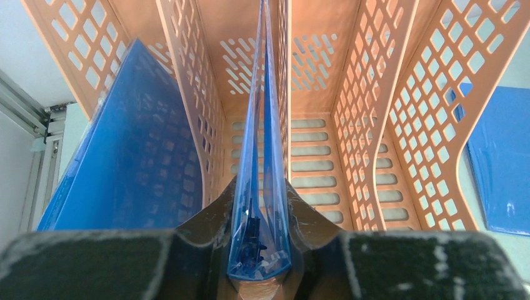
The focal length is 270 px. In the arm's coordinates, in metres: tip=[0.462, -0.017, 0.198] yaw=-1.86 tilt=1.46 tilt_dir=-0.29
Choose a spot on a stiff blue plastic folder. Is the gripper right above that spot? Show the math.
Stiff blue plastic folder: at (499, 139)
Going straight down, the gripper lands at: (271, 257)
Gap right in the picture ~ 0.325 m
Gap up in the picture ~ 0.151 m
Picture right, in the arm's axes = (cos(yaw), sin(yaw)) = (cos(-1.86), sin(-1.86)) = (-0.285, -0.958)
Picture up, in the arm's axes = (-sin(yaw), cos(yaw)) = (0.958, -0.285)
Move = gap right * picture right + gap up * picture up = 0.325 * (-0.285, -0.958) + 0.151 * (0.958, -0.285) = (0.052, -0.354) m
Target = tip + move = (0.462, -0.017) + (0.052, -0.354) = (0.514, -0.371) m
Length of the move = sqrt(0.052**2 + (-0.354)**2) = 0.358 m
Lined up (within 0.02 m)? 0.358 >= 0.02, so no
